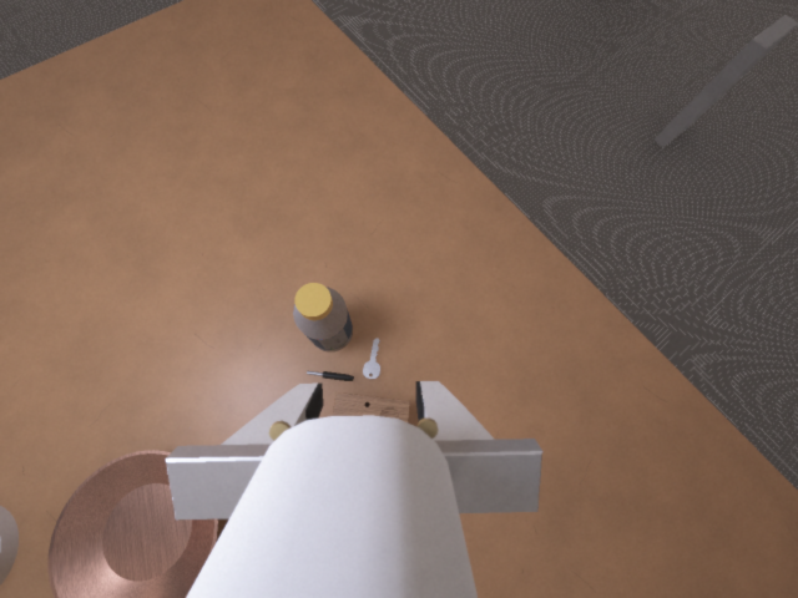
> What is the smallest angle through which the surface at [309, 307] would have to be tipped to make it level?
1 deg
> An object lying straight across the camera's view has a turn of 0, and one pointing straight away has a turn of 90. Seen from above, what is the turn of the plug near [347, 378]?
7 deg
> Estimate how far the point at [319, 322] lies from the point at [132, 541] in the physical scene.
28 centimetres
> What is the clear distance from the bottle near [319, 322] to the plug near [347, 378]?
2 centimetres
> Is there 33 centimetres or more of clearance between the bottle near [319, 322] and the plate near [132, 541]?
No
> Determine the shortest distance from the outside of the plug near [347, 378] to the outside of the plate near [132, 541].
13 centimetres
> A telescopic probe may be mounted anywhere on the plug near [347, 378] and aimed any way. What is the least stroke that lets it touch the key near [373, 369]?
1 centimetre
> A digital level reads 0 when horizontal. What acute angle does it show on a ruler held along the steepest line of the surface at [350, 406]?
0 deg
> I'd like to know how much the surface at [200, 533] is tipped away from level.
33 deg
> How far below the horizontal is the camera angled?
72 deg
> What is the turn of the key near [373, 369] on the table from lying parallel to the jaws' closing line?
80 deg
